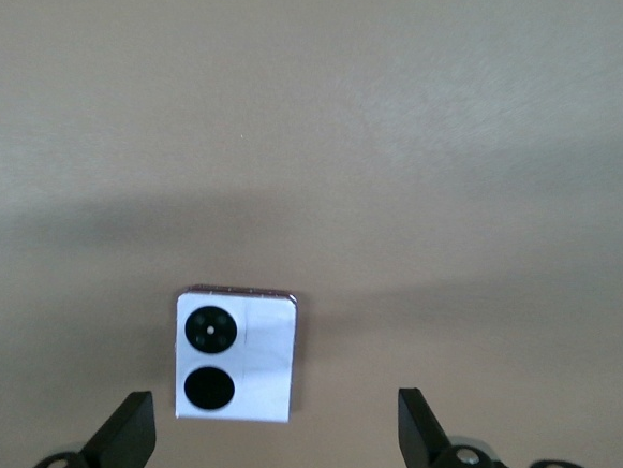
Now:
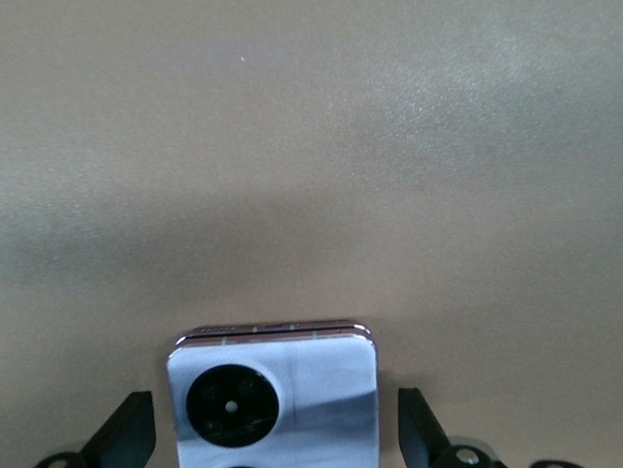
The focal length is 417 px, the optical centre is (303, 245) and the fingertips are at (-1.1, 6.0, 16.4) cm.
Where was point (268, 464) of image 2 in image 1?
[227, 367]
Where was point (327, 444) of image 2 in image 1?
[262, 360]
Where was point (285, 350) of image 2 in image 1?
[244, 302]
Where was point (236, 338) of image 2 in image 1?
[218, 292]
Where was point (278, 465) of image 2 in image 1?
[232, 368]
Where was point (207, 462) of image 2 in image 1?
[192, 361]
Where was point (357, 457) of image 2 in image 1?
[278, 369]
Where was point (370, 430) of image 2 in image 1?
[287, 354]
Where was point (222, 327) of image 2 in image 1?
[211, 286]
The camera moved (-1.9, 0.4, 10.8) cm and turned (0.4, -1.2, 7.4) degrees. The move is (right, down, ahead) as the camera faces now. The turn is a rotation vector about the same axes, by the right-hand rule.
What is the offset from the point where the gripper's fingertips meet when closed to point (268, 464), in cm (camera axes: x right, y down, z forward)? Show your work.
Same point in image 1: (227, 367)
Lens distortion: small
With the camera's turn undone = (227, 367) rotated by (-0.4, 1.2, -7.4) degrees = (252, 378)
Shift in y = 378 - 464 = -86 px
Pixels from centre = 378 - 245 = 133 px
Depth = (focal length · move down - pixels from centre · move ahead) / shift = (417 · 0.4 - 133 · 10.8) / (-86) = (166.8 - 1436.4) / (-86) = -1269.6 / (-86) = 14.8 cm
Right of the camera = (x - centre x) · depth / focal length = (268 - 303) · 14.8 / 417 = -1.2 cm
Down from the camera = (y - centre y) · depth / focal length = (464 - 245) · 14.8 / 417 = 7.8 cm
From the fingertips = (right, down, depth) - fingertips = (-1.2, 7.8, 14.8) - (-1.1, 6.0, 16.4) = (-0.1, 1.8, -1.6) cm
Between the fingers? maybe
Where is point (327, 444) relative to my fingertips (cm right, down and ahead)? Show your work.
Same point in image 1: (262, 360)
Lens distortion: small
With the camera's turn undone = (262, 360) rotated by (-0.4, 1.2, -7.4) degrees = (286, 367)
Shift in y = 367 - 444 = -77 px
Pixels from centre = 367 - 245 = 122 px
Depth = (focal length · move down - pixels from centre · move ahead) / shift = (417 · 0.4 - 122 · 10.8) / (-77) = (166.8 - 1317.6) / (-77) = -1150.8 / (-77) = 14.9 cm
Right of the camera = (x - centre x) · depth / focal length = (327 - 303) · 14.9 / 417 = 0.9 cm
Down from the camera = (y - centre y) · depth / focal length = (444 - 245) · 14.9 / 417 = 7.1 cm
From the fingertips = (right, down, depth) - fingertips = (0.9, 7.1, 14.9) - (-1.1, 6.0, 16.4) = (2.0, 1.1, -1.5) cm
Between the fingers? maybe
